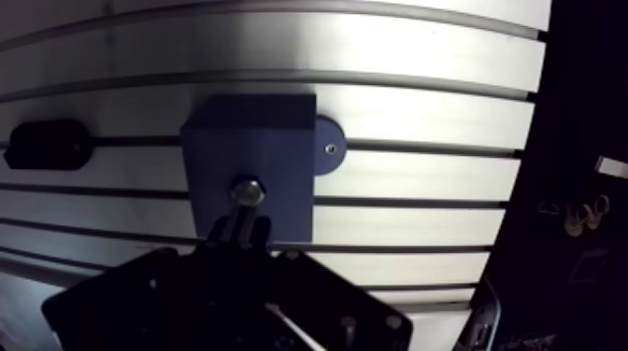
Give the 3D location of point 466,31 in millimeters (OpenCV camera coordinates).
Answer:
(110, -108, 217)

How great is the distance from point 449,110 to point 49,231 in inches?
16.26

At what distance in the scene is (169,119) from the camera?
25.7cm

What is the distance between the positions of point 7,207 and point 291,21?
1.241ft

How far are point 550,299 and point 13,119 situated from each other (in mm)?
2430

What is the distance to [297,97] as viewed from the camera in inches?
9.30

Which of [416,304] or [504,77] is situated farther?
[416,304]

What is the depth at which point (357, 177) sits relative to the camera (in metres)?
0.277

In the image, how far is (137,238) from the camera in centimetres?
31.9

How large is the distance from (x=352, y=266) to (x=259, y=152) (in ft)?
0.570

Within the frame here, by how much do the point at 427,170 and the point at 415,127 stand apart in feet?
0.126

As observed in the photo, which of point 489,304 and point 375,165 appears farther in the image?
point 489,304

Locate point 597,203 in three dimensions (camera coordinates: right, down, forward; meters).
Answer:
(1.356, 0.088, 1.287)

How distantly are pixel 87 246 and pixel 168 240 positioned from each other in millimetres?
106

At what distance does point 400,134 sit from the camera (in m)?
0.258

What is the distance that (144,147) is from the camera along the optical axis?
0.882 feet

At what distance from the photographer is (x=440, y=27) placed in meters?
0.217

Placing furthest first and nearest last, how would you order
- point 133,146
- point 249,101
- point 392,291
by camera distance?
point 392,291, point 133,146, point 249,101

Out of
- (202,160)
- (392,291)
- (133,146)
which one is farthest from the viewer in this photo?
(392,291)

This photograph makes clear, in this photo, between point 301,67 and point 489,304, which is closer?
point 301,67

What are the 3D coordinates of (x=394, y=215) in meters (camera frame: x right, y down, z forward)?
(0.071, 0.025, 0.294)

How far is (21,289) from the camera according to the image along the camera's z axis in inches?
14.20

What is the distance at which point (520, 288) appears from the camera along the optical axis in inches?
66.53
